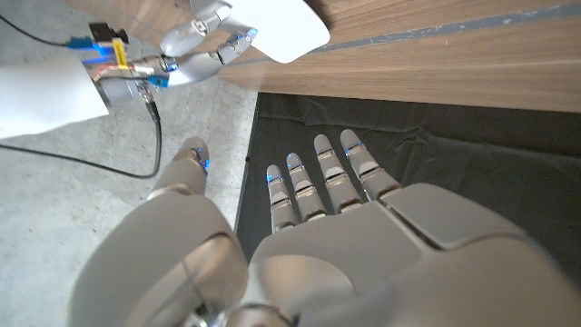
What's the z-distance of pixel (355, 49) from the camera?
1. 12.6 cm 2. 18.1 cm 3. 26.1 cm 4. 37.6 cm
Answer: 4
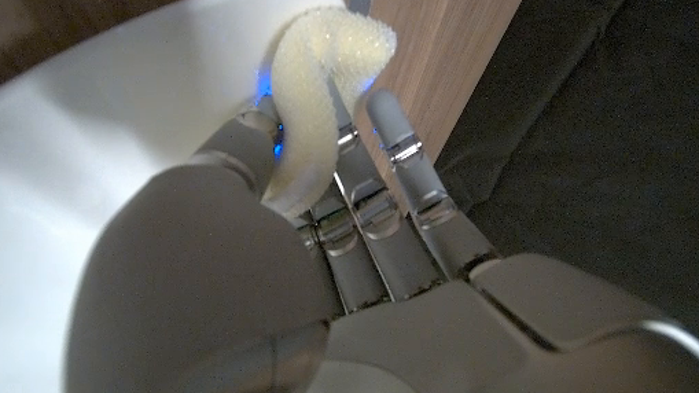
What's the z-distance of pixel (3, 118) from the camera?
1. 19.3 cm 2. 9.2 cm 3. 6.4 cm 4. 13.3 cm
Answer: 3
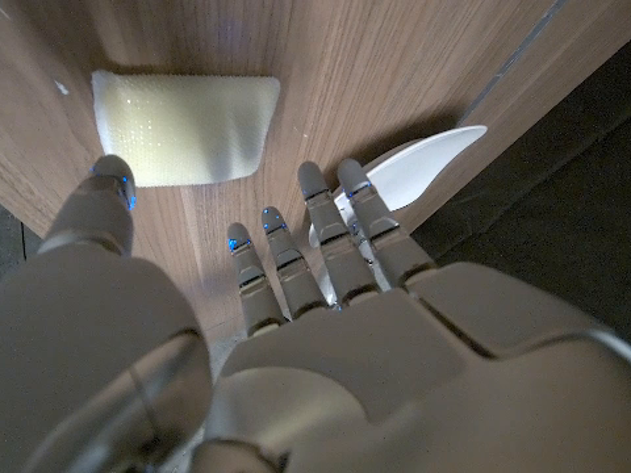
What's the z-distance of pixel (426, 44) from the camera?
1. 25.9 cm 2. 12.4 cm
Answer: 1
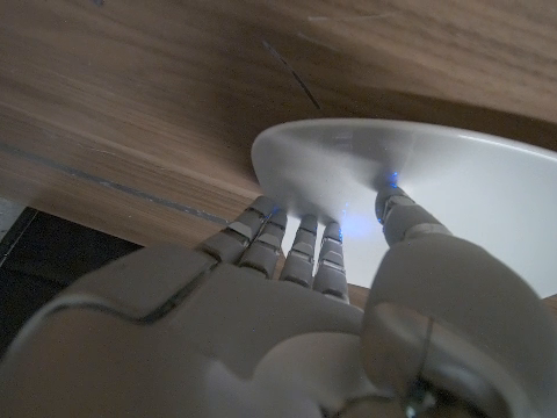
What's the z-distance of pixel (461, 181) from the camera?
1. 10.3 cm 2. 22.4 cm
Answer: 1
